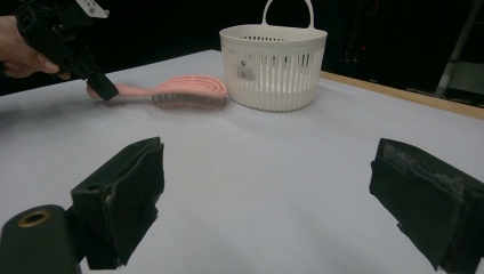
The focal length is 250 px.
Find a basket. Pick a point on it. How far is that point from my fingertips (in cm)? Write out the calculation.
Where the fingertips would meet: at (261, 151), depth: about 11.2 cm
Basket: at (274, 69), depth: about 32.5 cm
Ahead = object depth - fingertip depth = 32.5 - 11.2 = 21.3 cm
Right of the fingertips: about 3.4 cm
Down from the fingertips: about -9.5 cm
Distance = sqrt(ahead^2 + right^2 + down^2) = sqrt(21.3^2 + 3.4^2 + (-9.5)^2) = 23.6 cm
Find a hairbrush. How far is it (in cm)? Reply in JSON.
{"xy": [183, 91], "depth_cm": 37.2}
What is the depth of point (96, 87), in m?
0.363
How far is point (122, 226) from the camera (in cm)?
6.7
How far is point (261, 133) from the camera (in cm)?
31.8
